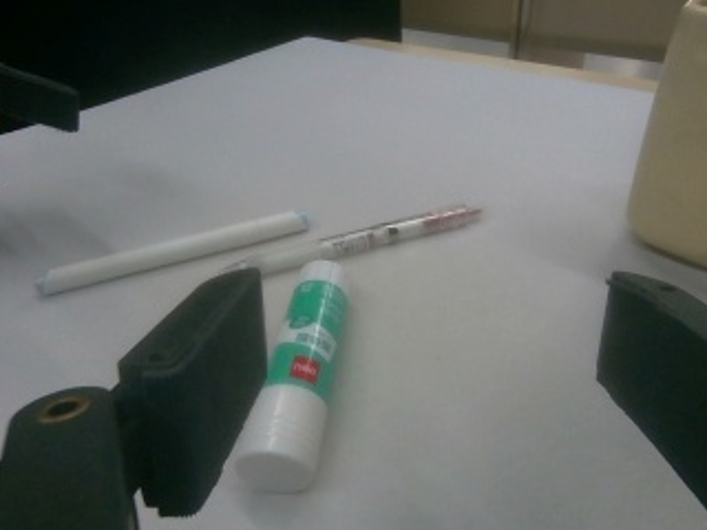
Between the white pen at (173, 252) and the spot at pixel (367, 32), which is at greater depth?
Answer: spot at pixel (367, 32)
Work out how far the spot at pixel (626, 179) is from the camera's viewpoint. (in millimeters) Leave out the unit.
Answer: 289
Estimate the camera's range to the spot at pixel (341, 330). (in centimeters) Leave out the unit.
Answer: 20.1
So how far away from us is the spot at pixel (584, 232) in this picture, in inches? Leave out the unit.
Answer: 10.0
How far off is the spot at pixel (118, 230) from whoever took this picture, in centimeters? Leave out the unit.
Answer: 30.9
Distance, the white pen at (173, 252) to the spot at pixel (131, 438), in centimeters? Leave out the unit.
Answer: 22.1
